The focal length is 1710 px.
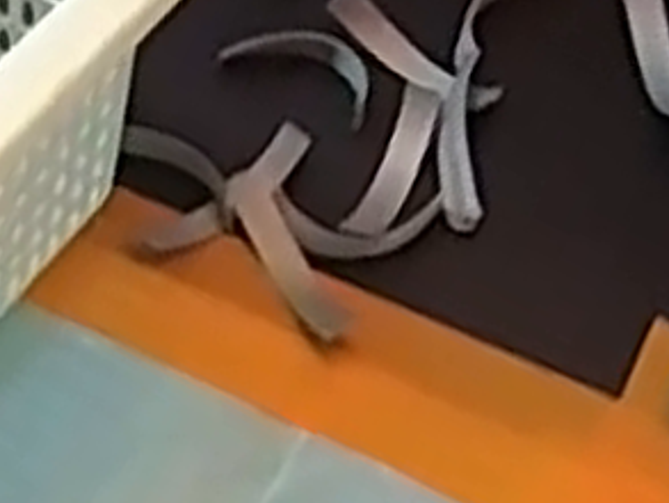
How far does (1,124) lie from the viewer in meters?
0.303

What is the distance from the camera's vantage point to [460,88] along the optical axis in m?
0.446

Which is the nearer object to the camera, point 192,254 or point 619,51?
point 192,254

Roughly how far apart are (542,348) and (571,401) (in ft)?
0.049

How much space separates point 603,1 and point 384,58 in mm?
64

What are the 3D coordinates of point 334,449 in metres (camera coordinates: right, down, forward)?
(0.000, 0.043, 0.383)

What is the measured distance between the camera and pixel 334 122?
17.45 inches

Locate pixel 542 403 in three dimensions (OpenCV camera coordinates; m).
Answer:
(0.046, 0.034, 0.395)

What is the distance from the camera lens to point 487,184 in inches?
16.95

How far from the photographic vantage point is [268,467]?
380 mm

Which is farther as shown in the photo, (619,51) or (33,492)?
(619,51)

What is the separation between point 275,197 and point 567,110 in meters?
0.080

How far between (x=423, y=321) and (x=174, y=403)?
6.1 cm

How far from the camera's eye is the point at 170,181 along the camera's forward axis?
16.65 inches

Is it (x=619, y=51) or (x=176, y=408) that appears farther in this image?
(x=619, y=51)

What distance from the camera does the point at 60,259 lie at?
0.410m

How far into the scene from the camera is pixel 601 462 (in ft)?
1.266

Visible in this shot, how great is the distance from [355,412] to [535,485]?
0.137ft

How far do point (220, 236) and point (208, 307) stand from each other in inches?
0.81

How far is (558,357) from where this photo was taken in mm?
403

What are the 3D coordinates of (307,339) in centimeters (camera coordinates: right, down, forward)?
(-0.7, 2.0, 40.2)
